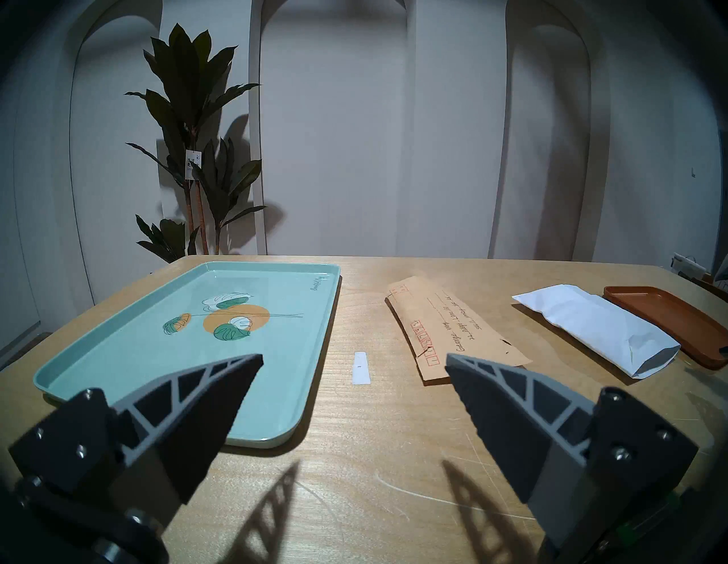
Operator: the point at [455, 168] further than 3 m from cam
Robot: nope
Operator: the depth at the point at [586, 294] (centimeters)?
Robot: The point at [586, 294] sits about 33.6 cm away.
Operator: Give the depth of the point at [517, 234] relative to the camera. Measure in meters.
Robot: 1.740 m from the camera.
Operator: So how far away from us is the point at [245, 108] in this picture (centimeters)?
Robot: About 121.3 cm from the camera.
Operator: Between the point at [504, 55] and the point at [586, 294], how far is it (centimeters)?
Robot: About 154.9 cm, straight-line.
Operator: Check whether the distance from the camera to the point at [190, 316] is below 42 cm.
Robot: yep
